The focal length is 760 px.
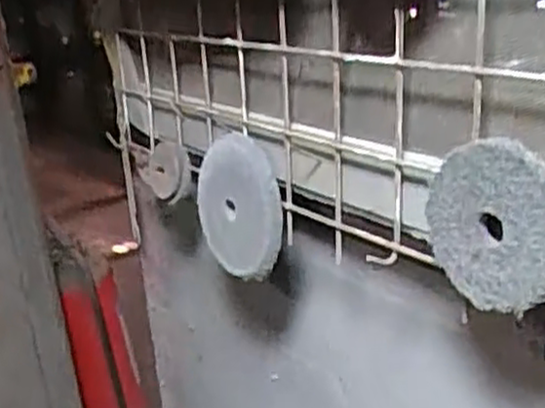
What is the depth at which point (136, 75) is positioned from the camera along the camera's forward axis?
775 mm

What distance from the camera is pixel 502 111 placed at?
0.421m

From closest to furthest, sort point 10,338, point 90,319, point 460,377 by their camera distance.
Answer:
1. point 460,377
2. point 10,338
3. point 90,319

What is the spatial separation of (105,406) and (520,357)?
1.167 meters

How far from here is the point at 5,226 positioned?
1.297 meters

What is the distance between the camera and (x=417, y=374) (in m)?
0.578

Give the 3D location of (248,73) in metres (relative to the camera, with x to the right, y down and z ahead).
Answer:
(-0.020, -0.102, 0.613)

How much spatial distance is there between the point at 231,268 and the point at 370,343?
0.126 metres

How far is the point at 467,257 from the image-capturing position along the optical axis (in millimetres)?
425

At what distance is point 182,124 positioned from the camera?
2.299 feet

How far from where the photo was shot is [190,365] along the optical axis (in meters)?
0.855

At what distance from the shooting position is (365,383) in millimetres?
631

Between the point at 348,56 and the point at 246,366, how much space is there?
0.411 meters

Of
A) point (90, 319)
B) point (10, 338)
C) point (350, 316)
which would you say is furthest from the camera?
point (90, 319)

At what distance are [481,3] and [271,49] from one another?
18.4 cm

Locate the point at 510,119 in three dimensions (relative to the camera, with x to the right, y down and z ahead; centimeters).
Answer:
(12.3, -4.3, 41.6)

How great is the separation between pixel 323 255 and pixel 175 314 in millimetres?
301

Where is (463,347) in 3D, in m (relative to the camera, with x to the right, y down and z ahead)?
(0.131, 0.099, 0.534)

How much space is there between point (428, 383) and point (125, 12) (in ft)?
1.546

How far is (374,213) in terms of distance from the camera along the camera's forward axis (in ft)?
1.663

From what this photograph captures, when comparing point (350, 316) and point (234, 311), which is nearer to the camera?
point (350, 316)

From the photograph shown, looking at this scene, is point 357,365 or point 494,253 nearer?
point 494,253
